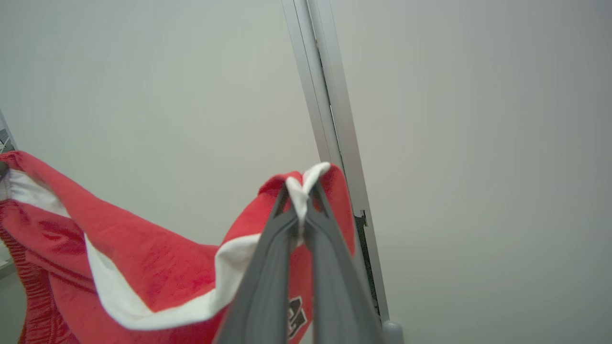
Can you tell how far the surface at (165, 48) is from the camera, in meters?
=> 0.444 meters
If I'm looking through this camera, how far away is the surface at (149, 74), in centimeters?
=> 47.3 centimeters
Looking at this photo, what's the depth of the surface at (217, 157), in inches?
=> 19.1 inches
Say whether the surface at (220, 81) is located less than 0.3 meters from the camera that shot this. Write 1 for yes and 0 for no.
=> 0
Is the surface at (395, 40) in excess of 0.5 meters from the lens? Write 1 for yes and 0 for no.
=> 0
